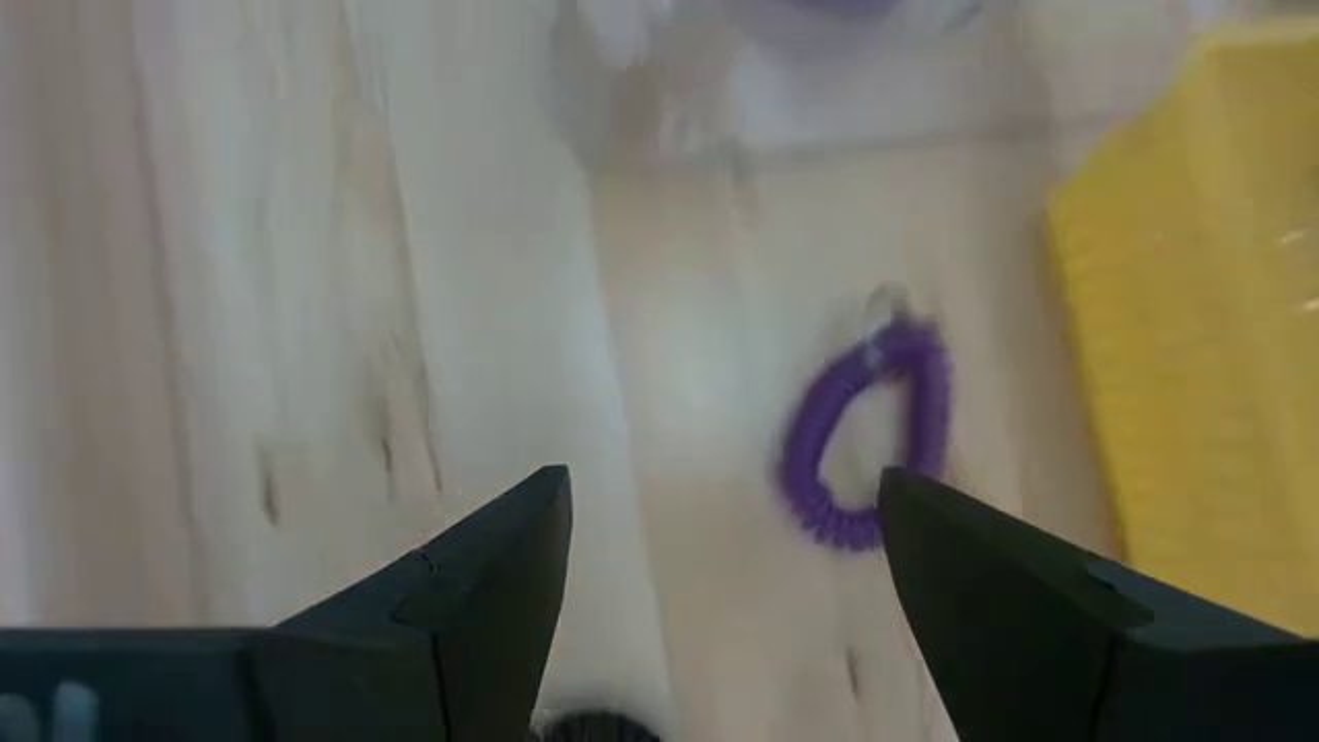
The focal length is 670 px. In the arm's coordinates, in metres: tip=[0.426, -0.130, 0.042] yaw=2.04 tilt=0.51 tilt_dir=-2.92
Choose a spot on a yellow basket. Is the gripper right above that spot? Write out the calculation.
Yellow basket: pixel (1184, 219)
Spot straight below the gripper: (678, 481)
Gap right in the picture ≈ 0.094 m
Gap up in the picture ≈ 0.053 m
Picture right, in the arm's axes = (cos(yaw), sin(yaw)) = (cos(2.04), sin(2.04)) = (-0.452, 0.892)
Picture up, in the arm's axes = (-sin(yaw), cos(yaw)) = (-0.892, -0.452)
Move = gap right × picture right + gap up × picture up = 0.094 × (-0.452, 0.892) + 0.053 × (-0.892, -0.452) = (-0.090, 0.060) m
New position = tip + move = (0.426, -0.130) + (-0.090, 0.060) = (0.336, -0.070) m
Length of the move = √((-0.090)² + 0.060²) = 0.108 m
Lined up (within 0.02 m)? 0.108 ≥ 0.02, so no
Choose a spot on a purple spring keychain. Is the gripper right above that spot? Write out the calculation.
Purple spring keychain: pixel (899, 353)
Spot straight below the gripper: (678, 481)
Gap right in the picture ≈ 0.056 m
Gap up in the picture ≈ 0.032 m
Picture right, in the arm's axes = (cos(yaw), sin(yaw)) = (cos(2.04), sin(2.04)) = (-0.452, 0.892)
Picture up, in the arm's axes = (-sin(yaw), cos(yaw)) = (-0.892, -0.452)
Move = gap right × picture right + gap up × picture up = 0.056 × (-0.452, 0.892) + 0.032 × (-0.892, -0.452) = (-0.054, 0.035) m
New position = tip + move = (0.426, -0.130) + (-0.054, 0.035) = (0.372, -0.095) m
Length of the move = √((-0.054)² + 0.035²) = 0.064 m
Lined up (within 0.02 m)? 0.064 ≥ 0.02, so no
